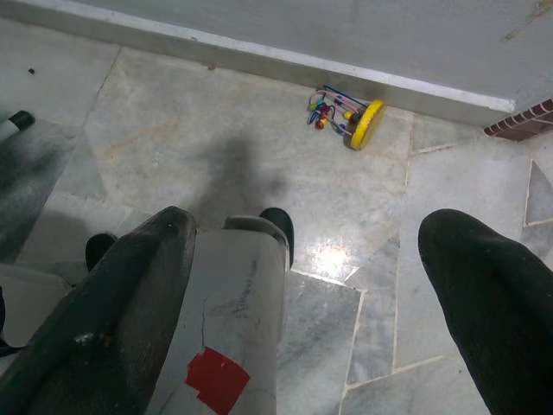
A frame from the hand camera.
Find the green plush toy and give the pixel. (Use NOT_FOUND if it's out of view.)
NOT_FOUND

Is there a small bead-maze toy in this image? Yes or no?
yes

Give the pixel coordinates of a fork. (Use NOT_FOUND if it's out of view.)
NOT_FOUND

